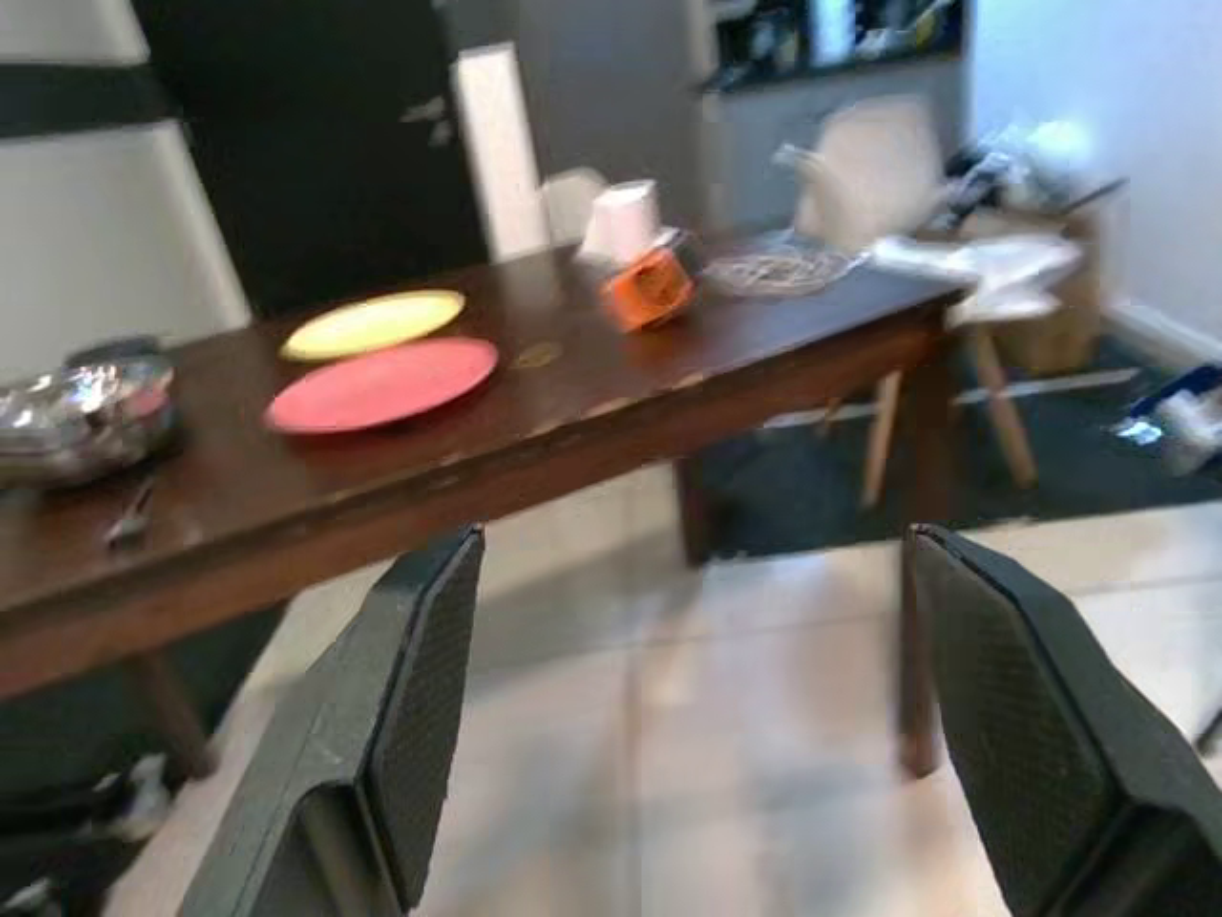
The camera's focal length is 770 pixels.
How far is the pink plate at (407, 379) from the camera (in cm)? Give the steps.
Physical span ≈ 22.5 cm
Endpoints: (266, 421), (497, 354)
Apparent span = √((497 - 266)² + (421 - 354)²) = 241 px
Depth = focal length × physical span / apparent span = 770 × 22.5 / 241 = 71.9 cm
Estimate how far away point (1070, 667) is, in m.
0.08
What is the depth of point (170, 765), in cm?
117.2
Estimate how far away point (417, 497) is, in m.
0.59
